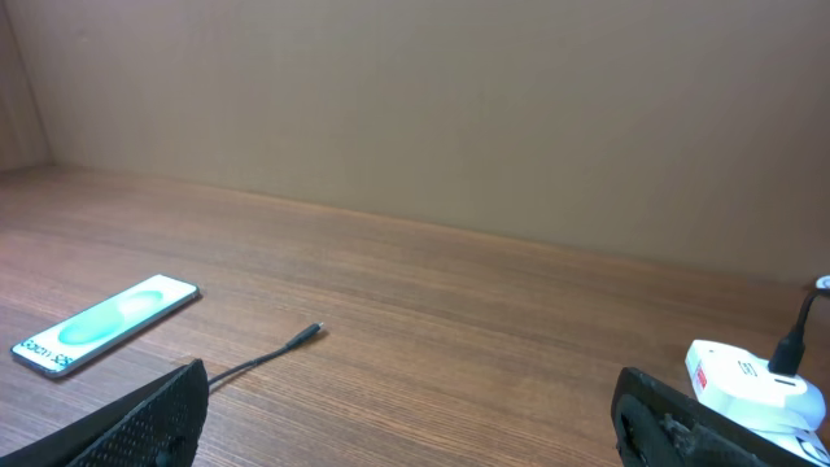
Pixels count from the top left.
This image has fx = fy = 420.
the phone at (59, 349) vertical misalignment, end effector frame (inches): down 6.6
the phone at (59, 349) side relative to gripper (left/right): left
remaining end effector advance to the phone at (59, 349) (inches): 8.2
